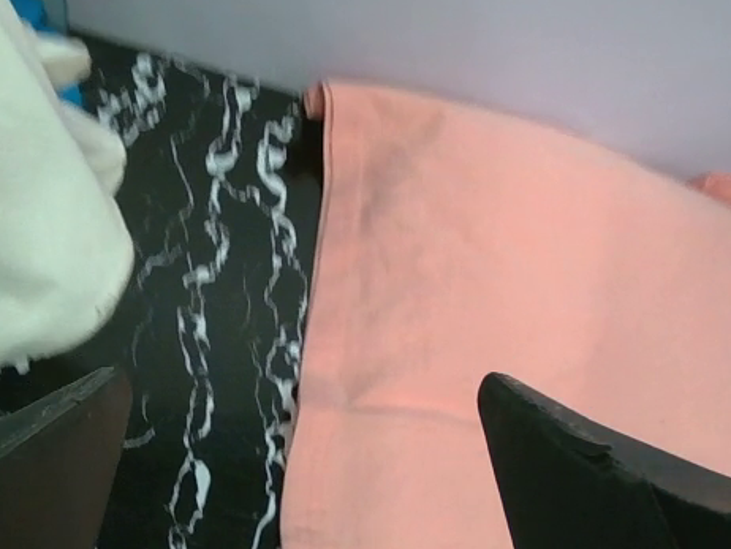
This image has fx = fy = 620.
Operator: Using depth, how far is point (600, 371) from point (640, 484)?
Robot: 0.464 m.
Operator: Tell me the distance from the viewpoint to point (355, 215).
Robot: 0.484 m.
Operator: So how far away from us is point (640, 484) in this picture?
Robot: 0.084 m.
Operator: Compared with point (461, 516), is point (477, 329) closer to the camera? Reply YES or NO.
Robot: NO.
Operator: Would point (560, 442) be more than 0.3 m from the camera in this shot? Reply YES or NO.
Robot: NO.
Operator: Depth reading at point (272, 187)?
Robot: 0.478 m.
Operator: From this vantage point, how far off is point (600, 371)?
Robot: 0.518 m.
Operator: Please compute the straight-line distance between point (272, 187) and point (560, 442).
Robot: 0.398 m.
